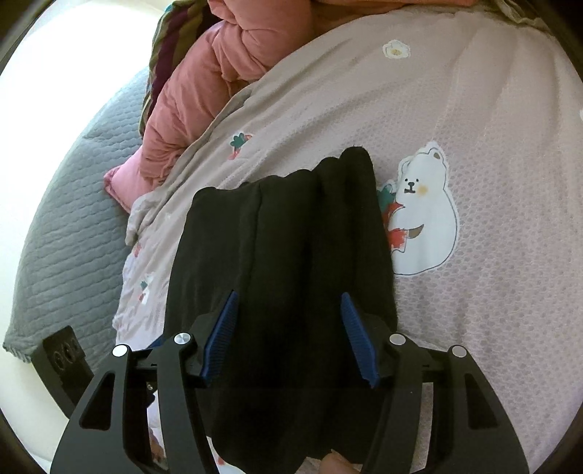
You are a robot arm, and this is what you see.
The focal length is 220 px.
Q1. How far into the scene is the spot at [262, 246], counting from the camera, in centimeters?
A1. 13.4 cm.

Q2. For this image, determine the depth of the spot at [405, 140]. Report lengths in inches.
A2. 5.7 in.

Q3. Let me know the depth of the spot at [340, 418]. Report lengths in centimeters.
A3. 8.9 cm.

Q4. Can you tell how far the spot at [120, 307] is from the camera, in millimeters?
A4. 576 mm.

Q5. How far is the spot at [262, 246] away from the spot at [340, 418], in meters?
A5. 0.111 m.

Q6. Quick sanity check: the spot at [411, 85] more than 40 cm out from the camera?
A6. No.

